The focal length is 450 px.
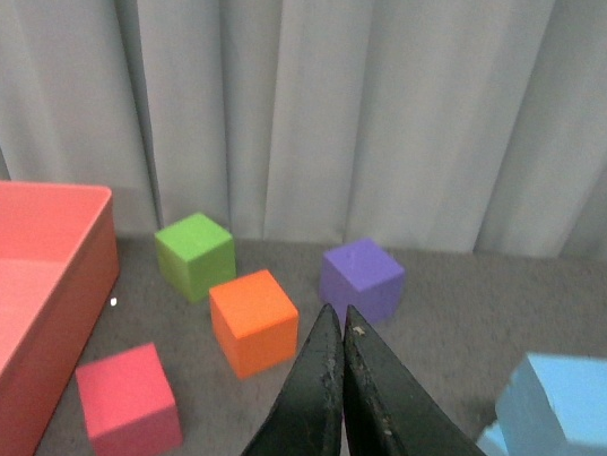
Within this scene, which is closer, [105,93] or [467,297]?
[105,93]

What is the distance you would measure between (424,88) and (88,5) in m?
0.331

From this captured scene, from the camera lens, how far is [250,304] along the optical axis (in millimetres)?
395

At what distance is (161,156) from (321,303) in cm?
23.8

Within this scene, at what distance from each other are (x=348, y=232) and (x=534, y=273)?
0.771ft

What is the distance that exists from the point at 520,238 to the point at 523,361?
314mm

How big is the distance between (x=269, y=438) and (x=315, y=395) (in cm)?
1.1

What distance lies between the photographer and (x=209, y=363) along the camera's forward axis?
41.3 cm

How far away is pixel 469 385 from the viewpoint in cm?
41.7

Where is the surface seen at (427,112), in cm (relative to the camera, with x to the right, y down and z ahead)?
(12.8, -11.9, 47.3)

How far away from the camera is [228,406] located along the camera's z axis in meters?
0.378

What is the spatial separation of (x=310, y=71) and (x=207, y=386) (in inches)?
12.18

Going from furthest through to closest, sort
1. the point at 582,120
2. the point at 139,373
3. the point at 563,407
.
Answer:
the point at 582,120 → the point at 139,373 → the point at 563,407

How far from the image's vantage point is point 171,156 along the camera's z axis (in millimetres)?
494

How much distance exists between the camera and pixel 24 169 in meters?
0.518

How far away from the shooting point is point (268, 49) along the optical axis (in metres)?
0.458

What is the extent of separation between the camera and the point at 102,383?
320 millimetres

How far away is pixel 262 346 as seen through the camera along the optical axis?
389mm

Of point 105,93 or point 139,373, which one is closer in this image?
point 139,373

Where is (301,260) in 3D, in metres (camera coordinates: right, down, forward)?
(-0.003, 0.040, 0.545)

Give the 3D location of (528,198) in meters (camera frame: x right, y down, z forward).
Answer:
(0.267, -0.035, 0.542)

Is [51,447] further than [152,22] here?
No

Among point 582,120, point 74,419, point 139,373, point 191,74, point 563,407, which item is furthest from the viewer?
point 582,120
